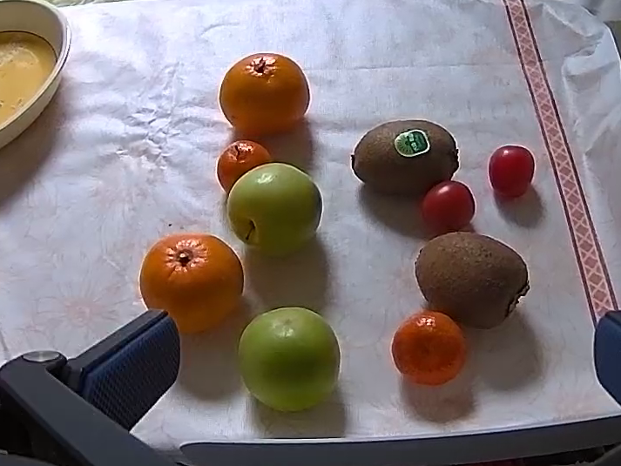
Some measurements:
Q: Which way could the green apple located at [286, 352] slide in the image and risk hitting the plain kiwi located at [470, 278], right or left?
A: right
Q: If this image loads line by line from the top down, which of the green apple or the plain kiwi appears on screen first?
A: the plain kiwi
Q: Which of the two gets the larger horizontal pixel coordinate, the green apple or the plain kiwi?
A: the plain kiwi
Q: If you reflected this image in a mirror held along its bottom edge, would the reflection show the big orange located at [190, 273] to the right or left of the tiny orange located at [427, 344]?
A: left
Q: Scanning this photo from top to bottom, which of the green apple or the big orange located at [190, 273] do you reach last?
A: the green apple
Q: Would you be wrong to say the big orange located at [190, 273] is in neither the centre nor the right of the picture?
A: no
